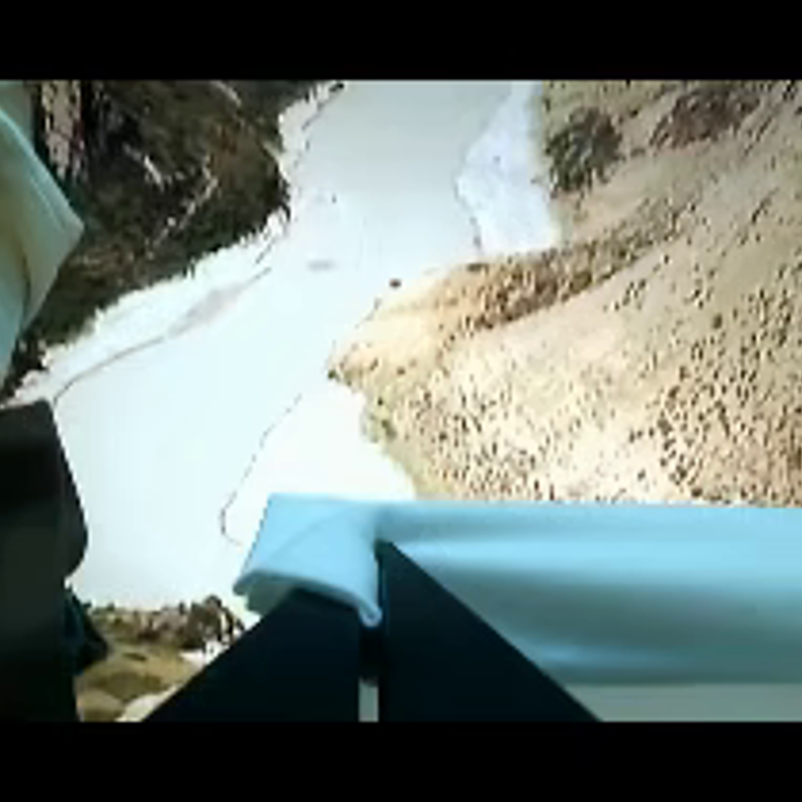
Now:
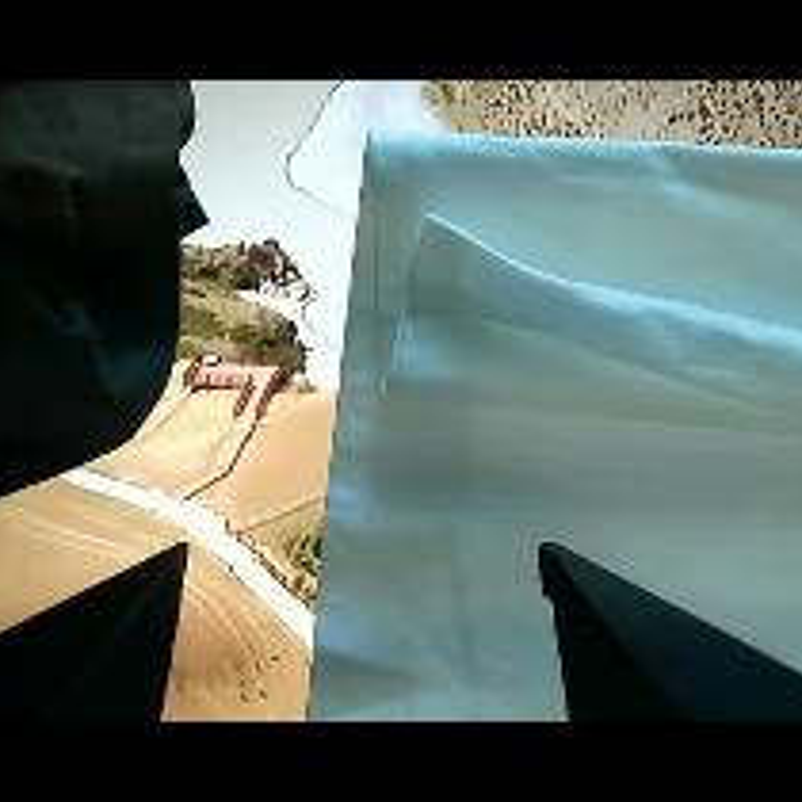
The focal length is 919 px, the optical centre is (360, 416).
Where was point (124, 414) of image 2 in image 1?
out of view
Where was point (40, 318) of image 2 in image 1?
out of view
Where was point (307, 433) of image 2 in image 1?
out of view
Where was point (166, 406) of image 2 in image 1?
out of view
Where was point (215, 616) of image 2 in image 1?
out of view
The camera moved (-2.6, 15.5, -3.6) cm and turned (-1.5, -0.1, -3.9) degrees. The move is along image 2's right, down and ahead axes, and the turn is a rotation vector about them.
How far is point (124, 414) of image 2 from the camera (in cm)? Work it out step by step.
Match in image 1: out of view, so can't triangulate
Depth by eye ≈ 35.1 cm
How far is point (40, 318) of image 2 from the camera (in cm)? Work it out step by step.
Match in image 1: out of view, so can't triangulate
Depth by eye ≈ 32.3 cm
